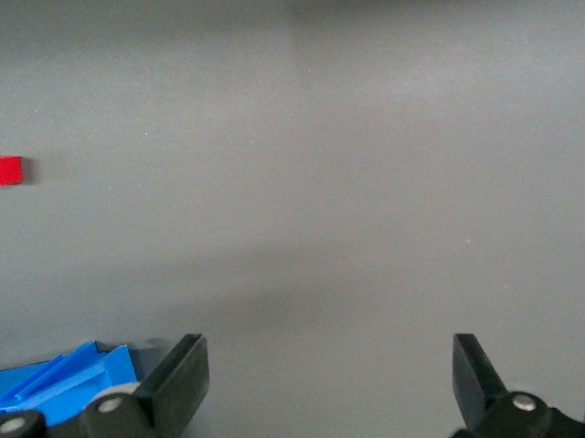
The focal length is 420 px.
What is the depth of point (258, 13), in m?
0.523
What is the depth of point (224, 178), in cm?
56.1
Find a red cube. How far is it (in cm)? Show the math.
Location: (11, 164)
Opposite edges: (11, 156), (11, 184)
Span in pixels = 184 − 156 = 28 px
Actual span ≈ 3.8 cm
Distance = focal length × actual span / span in pixels = 420 × 3.8 / 28 = 57.0 cm
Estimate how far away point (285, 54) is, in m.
0.531
